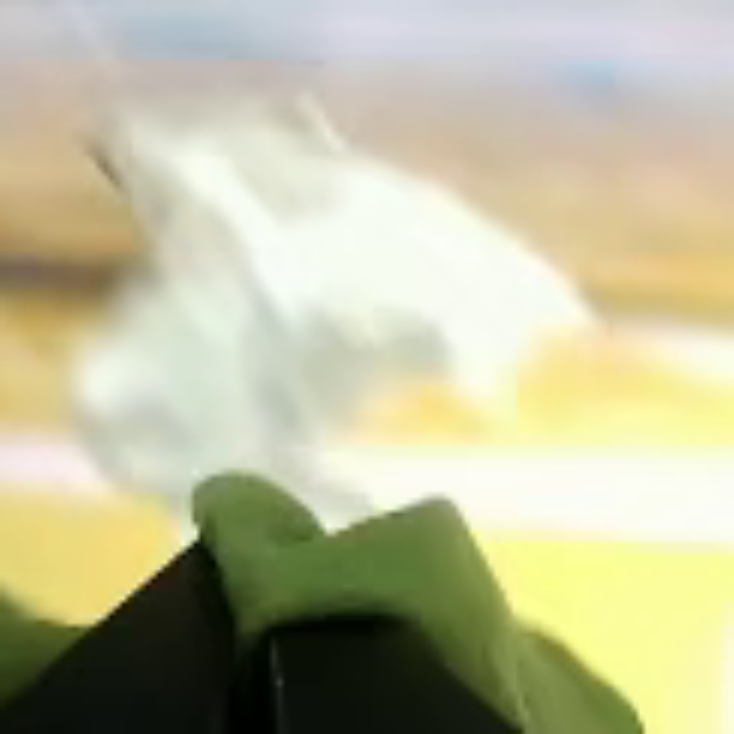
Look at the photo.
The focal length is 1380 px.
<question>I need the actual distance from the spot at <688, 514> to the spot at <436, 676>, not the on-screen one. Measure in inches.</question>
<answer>24.4 inches</answer>
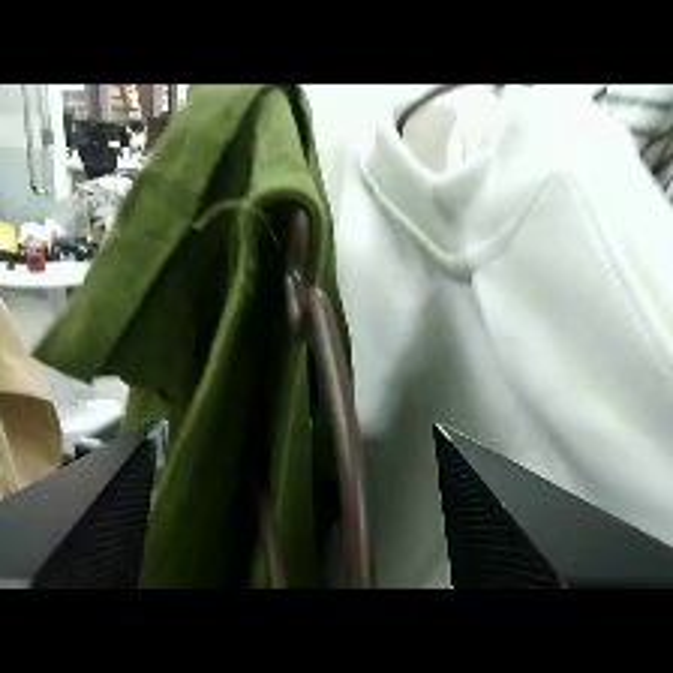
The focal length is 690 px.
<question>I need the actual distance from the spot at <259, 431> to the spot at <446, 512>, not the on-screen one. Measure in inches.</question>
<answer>2.4 inches</answer>
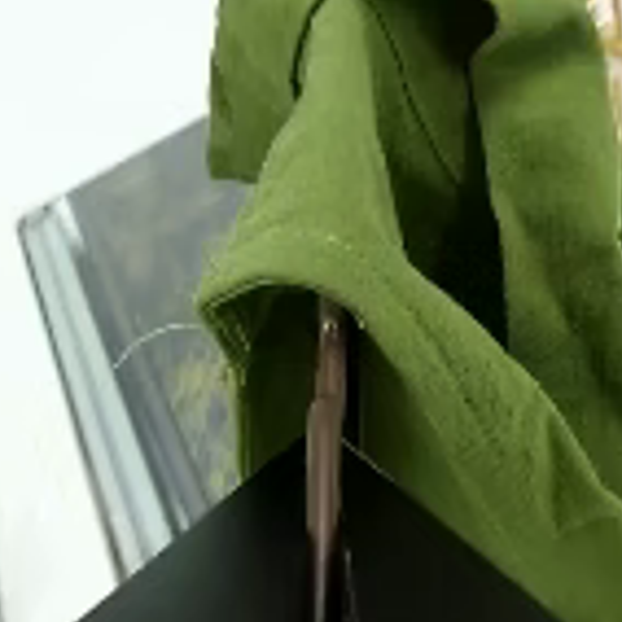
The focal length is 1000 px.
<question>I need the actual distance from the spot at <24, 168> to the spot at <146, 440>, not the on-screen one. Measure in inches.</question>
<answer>20.7 inches</answer>
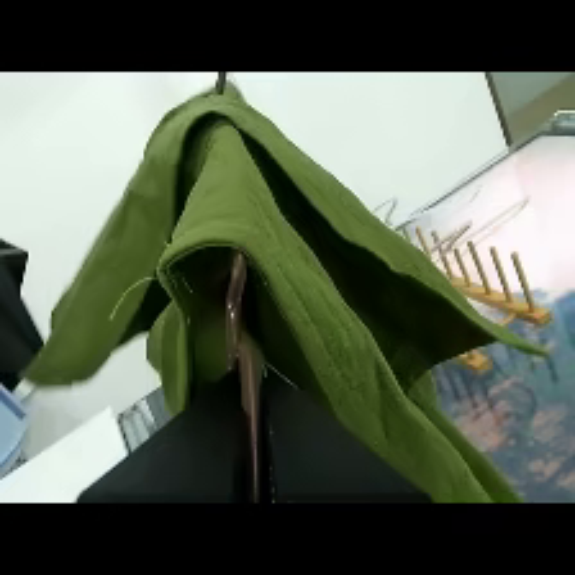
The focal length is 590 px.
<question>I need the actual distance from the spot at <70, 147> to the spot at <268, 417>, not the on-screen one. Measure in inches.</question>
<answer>37.4 inches</answer>
